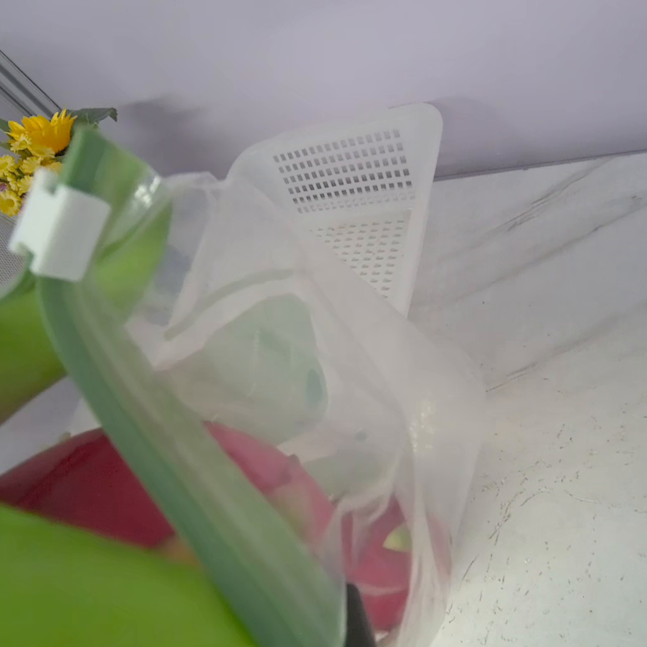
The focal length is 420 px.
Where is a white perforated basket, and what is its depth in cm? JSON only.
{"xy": [349, 173], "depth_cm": 49.5}
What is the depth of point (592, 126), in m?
0.420
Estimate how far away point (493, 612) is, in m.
0.325
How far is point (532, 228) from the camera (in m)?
0.428
